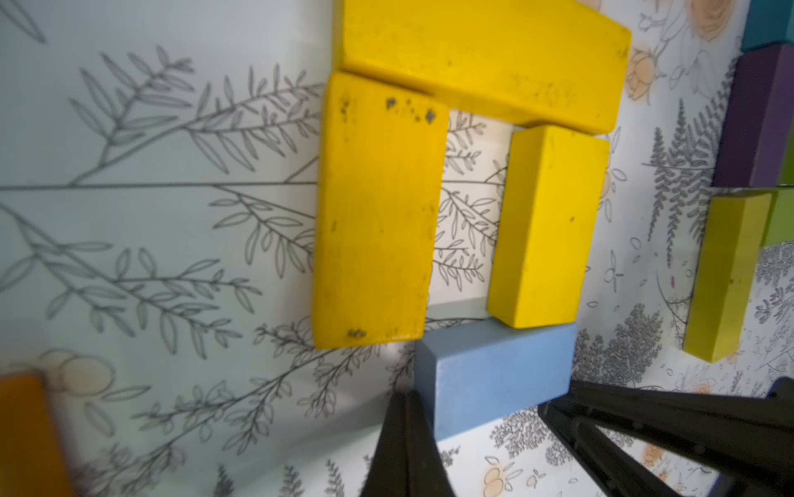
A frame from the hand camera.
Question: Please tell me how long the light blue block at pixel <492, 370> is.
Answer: Maybe 6.1 cm.

